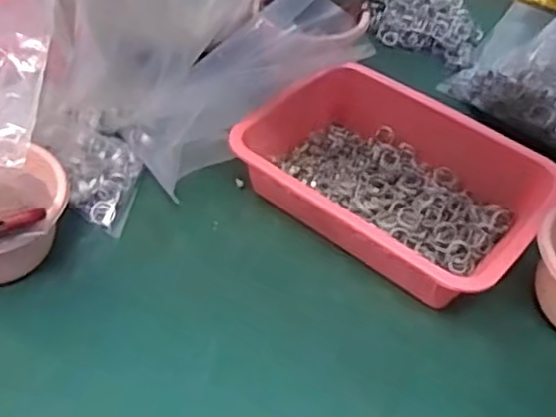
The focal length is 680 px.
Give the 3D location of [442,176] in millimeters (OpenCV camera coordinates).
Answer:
(183, -36, 779)

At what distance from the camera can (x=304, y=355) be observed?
24.98 inches

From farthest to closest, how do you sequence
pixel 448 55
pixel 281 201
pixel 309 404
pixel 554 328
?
pixel 448 55
pixel 281 201
pixel 554 328
pixel 309 404

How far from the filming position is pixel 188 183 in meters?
0.760

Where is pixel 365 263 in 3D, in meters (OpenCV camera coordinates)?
(0.090, 0.057, 0.714)

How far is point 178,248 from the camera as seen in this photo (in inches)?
27.81

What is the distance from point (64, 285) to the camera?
0.668 m

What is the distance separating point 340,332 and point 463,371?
0.114 m

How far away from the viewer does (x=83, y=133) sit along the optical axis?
76.5 centimetres

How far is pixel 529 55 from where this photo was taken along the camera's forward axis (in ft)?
2.834

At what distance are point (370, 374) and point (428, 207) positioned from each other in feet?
0.655

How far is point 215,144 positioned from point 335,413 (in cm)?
33.4

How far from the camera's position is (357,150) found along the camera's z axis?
31.76 inches

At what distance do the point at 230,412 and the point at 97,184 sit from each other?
0.286m

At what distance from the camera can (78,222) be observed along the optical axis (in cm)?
70.7

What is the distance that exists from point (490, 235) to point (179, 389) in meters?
0.360

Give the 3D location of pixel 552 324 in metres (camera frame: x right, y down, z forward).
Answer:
(0.261, 0.111, 0.675)

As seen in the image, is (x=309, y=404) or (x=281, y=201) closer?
(x=309, y=404)

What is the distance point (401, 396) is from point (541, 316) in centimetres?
17.7

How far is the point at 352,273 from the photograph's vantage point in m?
0.707

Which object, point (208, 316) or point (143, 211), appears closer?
point (208, 316)

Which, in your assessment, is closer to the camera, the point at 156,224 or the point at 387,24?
the point at 156,224

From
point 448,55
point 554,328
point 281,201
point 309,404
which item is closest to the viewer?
point 309,404
